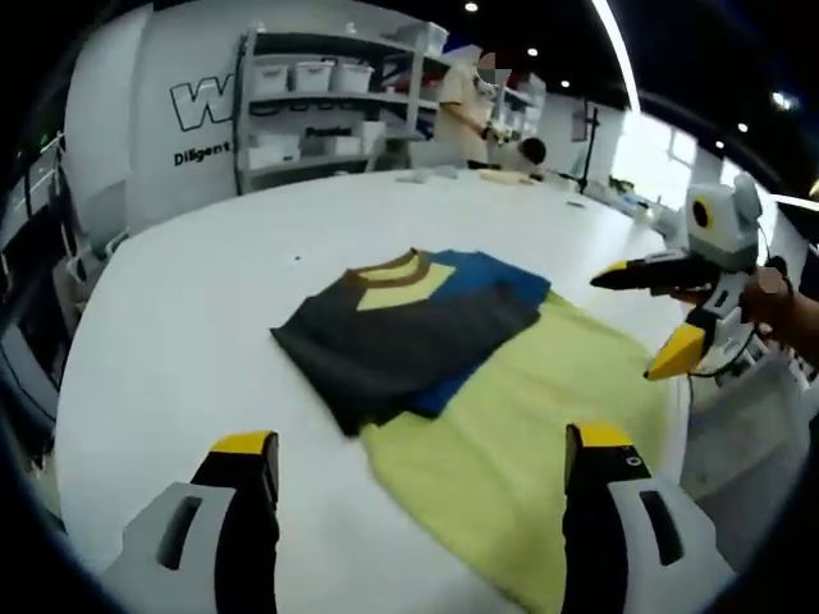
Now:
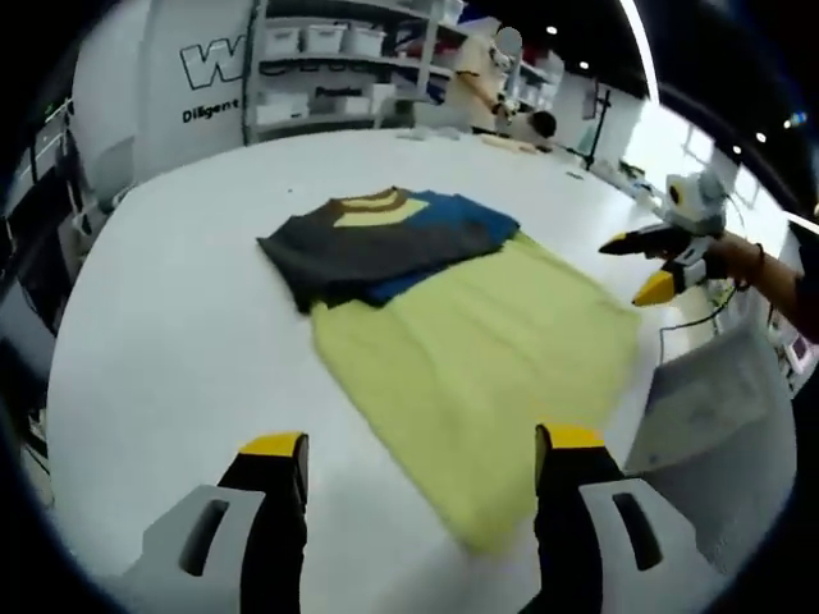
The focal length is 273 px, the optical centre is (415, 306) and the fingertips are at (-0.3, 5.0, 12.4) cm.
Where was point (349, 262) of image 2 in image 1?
[387, 362]
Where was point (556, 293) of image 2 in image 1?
[596, 360]
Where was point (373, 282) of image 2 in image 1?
[421, 388]
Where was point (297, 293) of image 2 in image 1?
[336, 409]
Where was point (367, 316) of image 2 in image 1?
[424, 432]
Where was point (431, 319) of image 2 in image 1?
[490, 423]
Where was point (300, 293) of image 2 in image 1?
[340, 410]
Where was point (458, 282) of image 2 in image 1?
[506, 369]
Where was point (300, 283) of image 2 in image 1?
[337, 397]
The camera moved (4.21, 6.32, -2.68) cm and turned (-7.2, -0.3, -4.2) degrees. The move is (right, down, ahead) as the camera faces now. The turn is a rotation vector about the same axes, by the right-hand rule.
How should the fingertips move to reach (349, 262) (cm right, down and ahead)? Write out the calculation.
Same point in image 1: (387, 362)
Lens distortion: small
Without the rotation = (387, 362) rotated by (7.2, 0.3, 4.2) degrees = (386, 325)
Shift in y = 325 − 262 = 63 px
Pixels from centre = 325 − 306 = 19 px
Depth = (focal length × move down − pixels from centre × move ahead) / shift = (273 × 6.32 − 19 × (-2.68)) / 63 = (1725.36 − (-50.92)) / 63 = 1776.28 / 63 = 28.2 cm
Right of the camera ≈ -7.0 cm
Down from the camera ≈ -4.7 cm
Offset = (right, down, depth) − fingertips = (-7.0, -4.7, 28.2) − (-0.3, 5.0, 12.4) = (-6.7, -9.7, 15.8) cm
Between the fingers? no
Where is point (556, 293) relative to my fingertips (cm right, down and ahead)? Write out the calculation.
Same point in image 1: (596, 360)
Lens distortion: too large to triangulate
Estimated depth ≈ 30.3 cm
Right of the camera ≈ 17.3 cm
Down from the camera ≈ -1.6 cm
Offset = (right, down, depth) − fingertips = (17.3, -1.6, 30.3) − (-0.3, 5.0, 12.4) = (17.6, -6.6, 17.9) cm
Between the fingers? no
